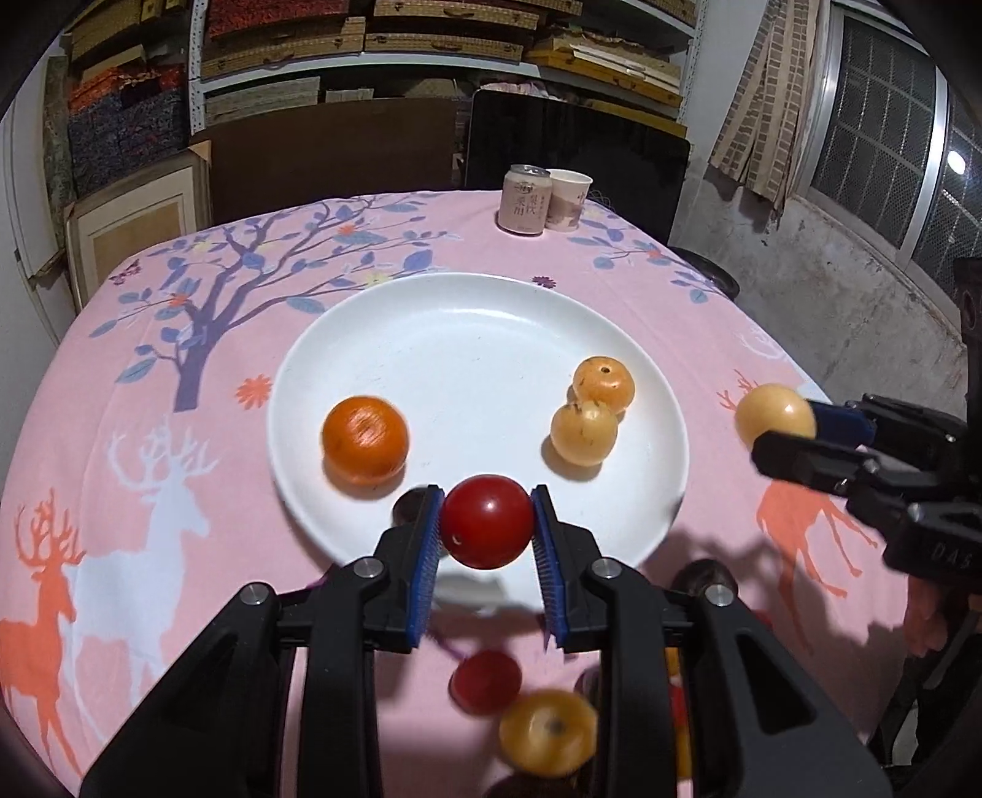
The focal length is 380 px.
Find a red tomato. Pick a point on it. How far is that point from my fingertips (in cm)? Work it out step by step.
Where the fingertips would meet: at (484, 503), depth ~ 13.1 cm
Red tomato: at (485, 516), depth ~ 10.2 cm
Forward = object depth - fingertip depth = 10.2 - 13.1 = -2.9 cm
Right of the fingertips ~ 0.0 cm
Down from the fingertips ~ -0.4 cm
Distance = sqrt(forward**2 + right**2 + down**2) = sqrt((-2.9)**2 + 0.0**2 + (-0.4)**2) = 2.9 cm
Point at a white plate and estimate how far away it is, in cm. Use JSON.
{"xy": [475, 358], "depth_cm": 27.8}
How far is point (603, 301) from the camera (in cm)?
38.1
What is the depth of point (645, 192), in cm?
133.1
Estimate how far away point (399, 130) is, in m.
0.976
